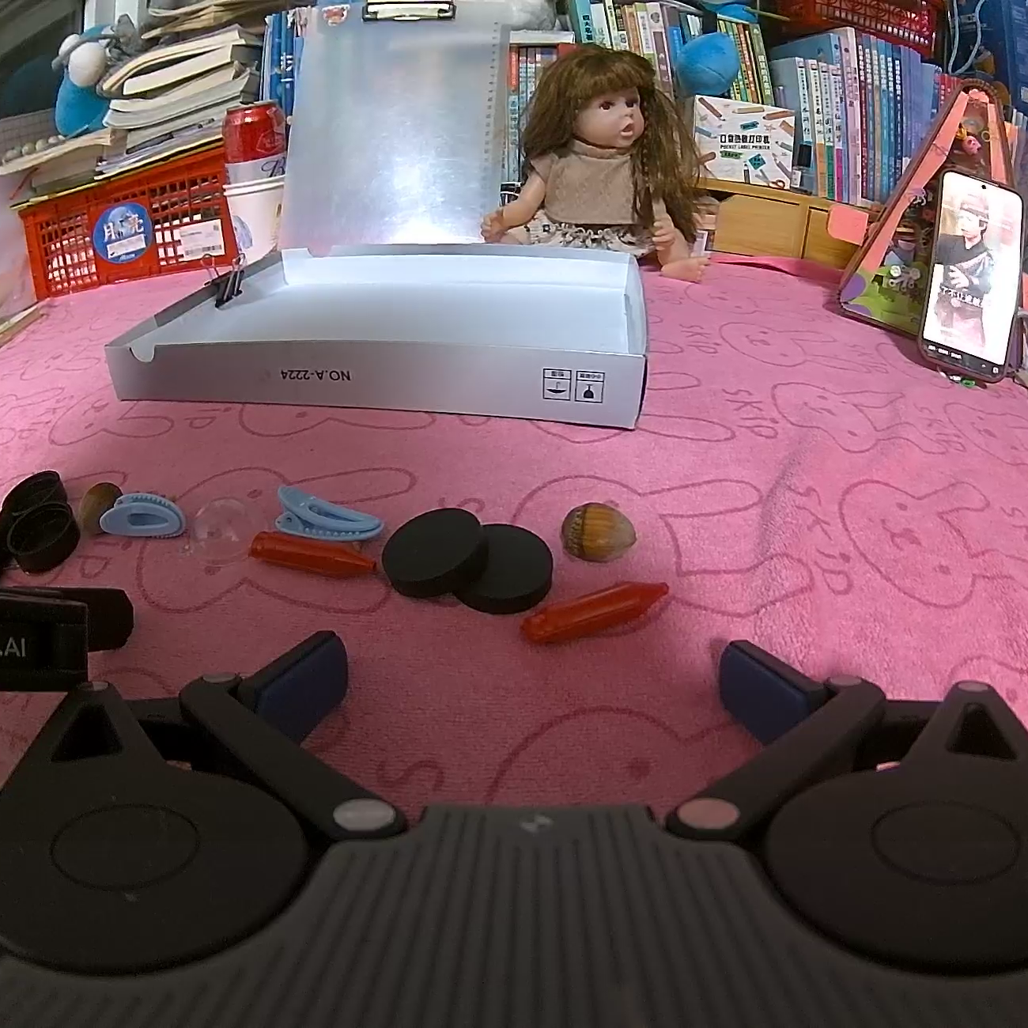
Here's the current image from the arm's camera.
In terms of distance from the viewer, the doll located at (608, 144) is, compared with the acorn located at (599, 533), farther.
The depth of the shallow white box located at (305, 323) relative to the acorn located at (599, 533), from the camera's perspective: farther.
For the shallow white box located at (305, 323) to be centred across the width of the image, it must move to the right.
